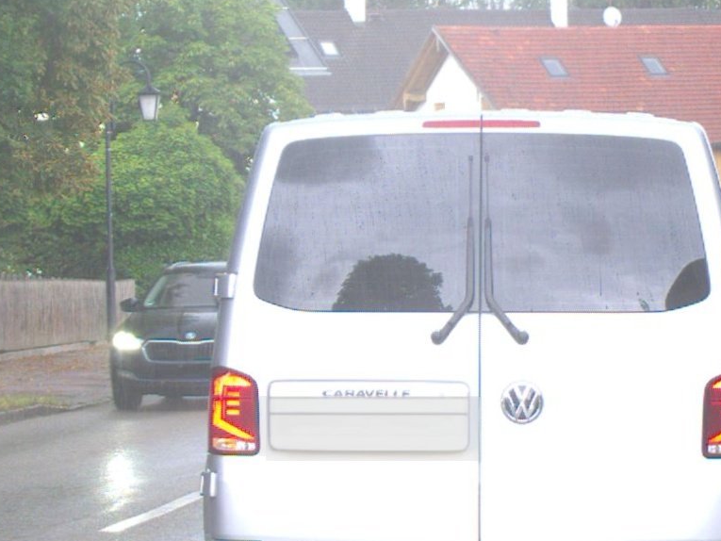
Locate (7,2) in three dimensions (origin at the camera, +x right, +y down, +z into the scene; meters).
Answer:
(-4.55, -3.43, 41.47)

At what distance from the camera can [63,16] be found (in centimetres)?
3759

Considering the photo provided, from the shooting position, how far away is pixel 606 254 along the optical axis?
10154mm

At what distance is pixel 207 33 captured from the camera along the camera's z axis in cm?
7724

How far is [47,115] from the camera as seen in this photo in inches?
1712

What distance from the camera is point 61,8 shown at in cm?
4222

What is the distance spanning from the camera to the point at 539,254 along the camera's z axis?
33.3ft

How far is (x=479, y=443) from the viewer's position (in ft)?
33.0

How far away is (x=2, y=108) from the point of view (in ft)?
124

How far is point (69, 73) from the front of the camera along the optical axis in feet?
145
